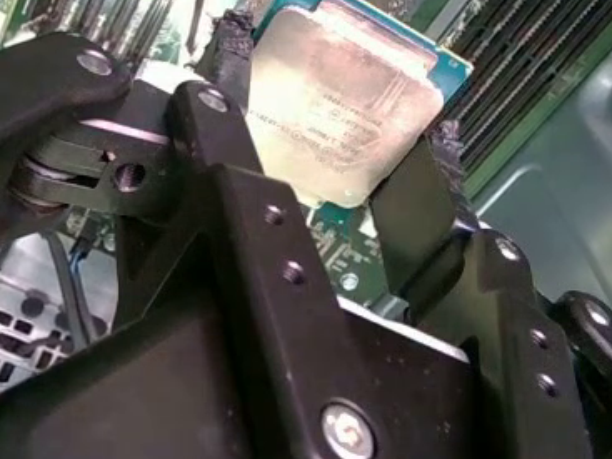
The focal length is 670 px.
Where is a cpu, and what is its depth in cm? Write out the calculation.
Position in the image: (347, 116)
Edge pixels: (252, 50), (411, 145)
Span in the image = √((411 - 252)² + (145 - 50)²) = 185 px
Actual span ≈ 4.2 cm
Distance = focal length · actual span / span in the image = 670 · 4.2 / 185 = 15.2 cm
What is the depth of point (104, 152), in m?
0.102
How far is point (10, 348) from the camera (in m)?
0.298
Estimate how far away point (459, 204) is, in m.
0.133
